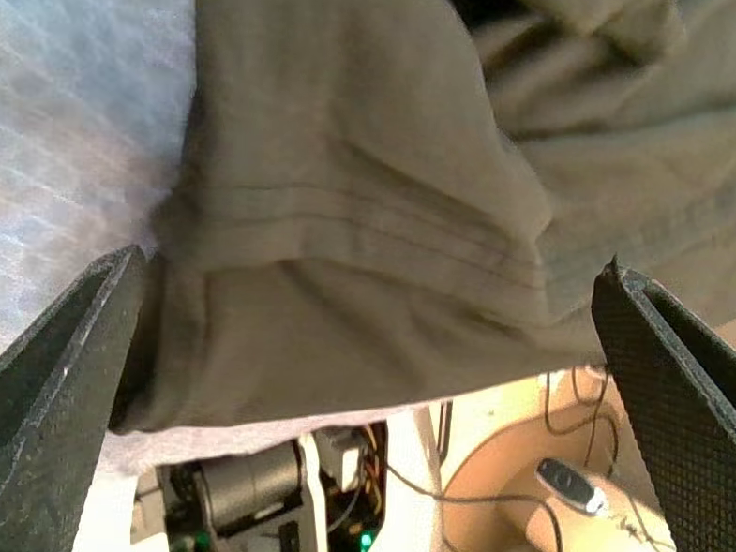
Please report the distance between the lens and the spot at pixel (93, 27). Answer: 13.0 centimetres
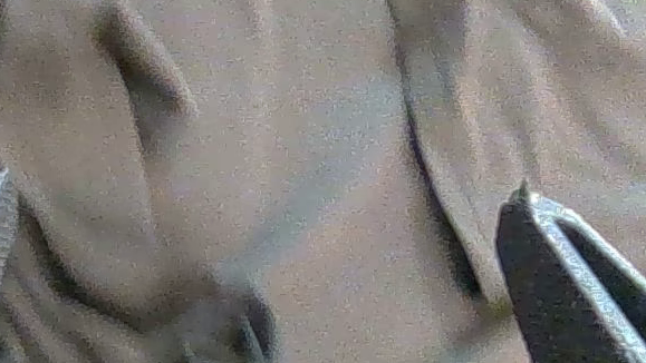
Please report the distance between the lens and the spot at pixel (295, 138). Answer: 24.1 centimetres
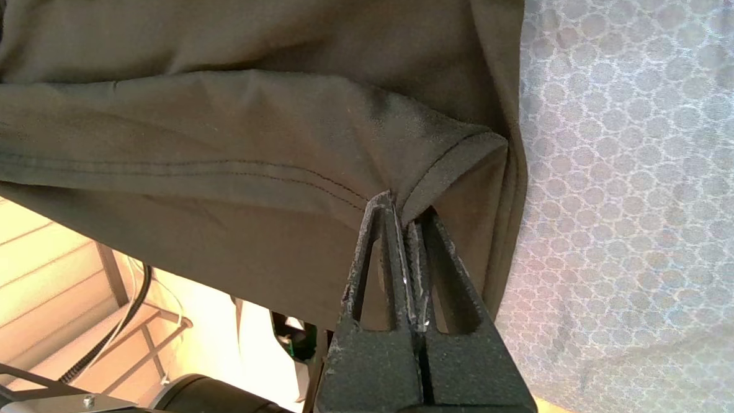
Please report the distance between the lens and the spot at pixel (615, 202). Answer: 14.4 centimetres
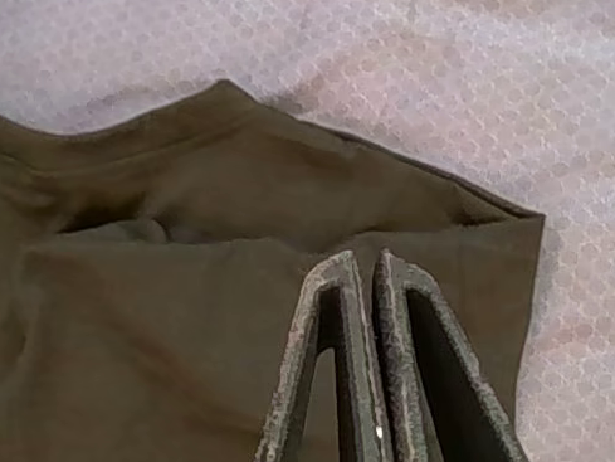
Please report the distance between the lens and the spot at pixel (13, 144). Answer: 37.6 centimetres
